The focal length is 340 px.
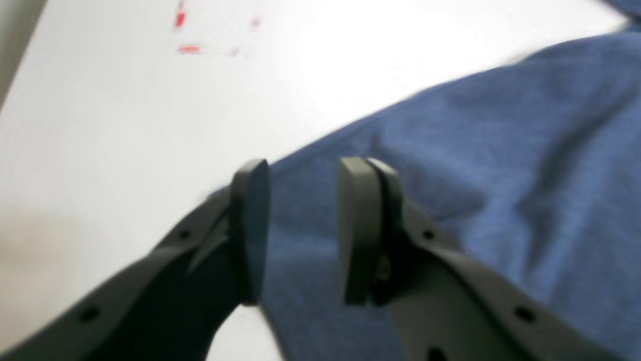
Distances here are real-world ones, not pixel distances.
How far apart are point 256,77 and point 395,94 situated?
122 mm

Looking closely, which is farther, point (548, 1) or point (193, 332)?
point (548, 1)

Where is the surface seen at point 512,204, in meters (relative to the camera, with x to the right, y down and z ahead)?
(0.141, 0.018, 0.253)

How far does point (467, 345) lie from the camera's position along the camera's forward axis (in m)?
0.07

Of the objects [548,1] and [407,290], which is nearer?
[407,290]

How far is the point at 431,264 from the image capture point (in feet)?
0.25

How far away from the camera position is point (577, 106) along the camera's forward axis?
279 millimetres

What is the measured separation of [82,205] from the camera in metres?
0.27

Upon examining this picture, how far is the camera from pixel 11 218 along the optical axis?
0.27m

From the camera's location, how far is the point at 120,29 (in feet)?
1.10

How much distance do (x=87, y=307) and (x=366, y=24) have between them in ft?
1.05

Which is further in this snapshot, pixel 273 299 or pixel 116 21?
pixel 116 21

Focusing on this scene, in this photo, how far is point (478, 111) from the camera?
0.929 ft

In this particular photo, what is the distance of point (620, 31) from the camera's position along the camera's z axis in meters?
0.30

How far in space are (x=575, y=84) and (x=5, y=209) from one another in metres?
0.48

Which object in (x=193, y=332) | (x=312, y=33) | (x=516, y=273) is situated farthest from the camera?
(x=312, y=33)

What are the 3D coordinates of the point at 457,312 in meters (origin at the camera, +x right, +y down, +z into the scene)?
(0.028, 0.027, 0.069)

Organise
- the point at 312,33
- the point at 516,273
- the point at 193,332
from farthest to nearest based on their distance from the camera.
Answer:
the point at 312,33 → the point at 516,273 → the point at 193,332

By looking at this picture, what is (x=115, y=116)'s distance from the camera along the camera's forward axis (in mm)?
302

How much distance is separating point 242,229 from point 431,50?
0.915 ft

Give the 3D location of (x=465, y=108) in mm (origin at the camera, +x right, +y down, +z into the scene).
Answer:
(117, -58, 285)

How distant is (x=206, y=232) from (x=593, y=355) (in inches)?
3.15

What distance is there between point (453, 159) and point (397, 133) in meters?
0.05
